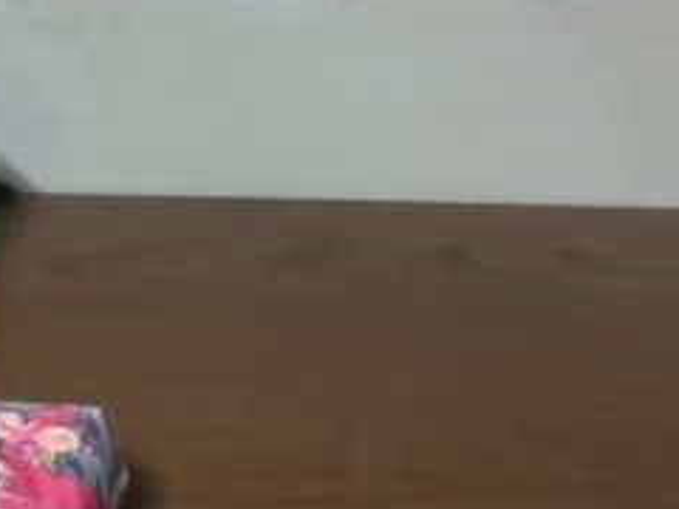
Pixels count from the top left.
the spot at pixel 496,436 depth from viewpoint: 15.7 in
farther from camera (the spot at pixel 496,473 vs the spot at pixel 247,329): the spot at pixel 247,329
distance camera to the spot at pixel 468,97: 23.2 in
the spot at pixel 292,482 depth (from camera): 14.2 in
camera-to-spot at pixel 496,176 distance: 24.1 in
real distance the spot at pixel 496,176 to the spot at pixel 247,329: 8.9 in
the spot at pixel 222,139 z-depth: 23.4 in
